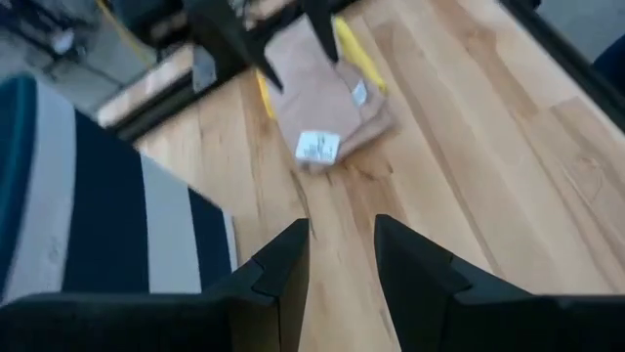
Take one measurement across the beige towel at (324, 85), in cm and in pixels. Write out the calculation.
Physical size ≈ 11.9 cm
Edges: (276, 118), (354, 66)
Size in pixels = √((354 - 276)² + (118 - 66)²) = 94 px
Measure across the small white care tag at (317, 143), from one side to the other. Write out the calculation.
Physical size ≈ 3.8 cm
Edges: (315, 161), (320, 131)
Size in pixels = √((320 - 315)² + (161 - 131)²) = 30 px
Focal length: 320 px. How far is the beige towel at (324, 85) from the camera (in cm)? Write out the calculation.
Depth = focal length × physical size / size in pixels = 320 × 11.9 / 94 = 40.5 cm
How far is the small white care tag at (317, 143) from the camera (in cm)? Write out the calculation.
Depth = focal length × physical size / size in pixels = 320 × 3.8 / 30 = 40.5 cm
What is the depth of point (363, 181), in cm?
35.7
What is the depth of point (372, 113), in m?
0.360
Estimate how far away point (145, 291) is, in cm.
22.1
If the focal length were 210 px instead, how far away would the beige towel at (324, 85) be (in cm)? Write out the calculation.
Depth = focal length × physical size / size in pixels = 210 × 11.9 / 94 = 26.6 cm
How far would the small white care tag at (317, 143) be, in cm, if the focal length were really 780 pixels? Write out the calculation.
Depth = focal length × physical size / size in pixels = 780 × 3.8 / 30 = 98.8 cm
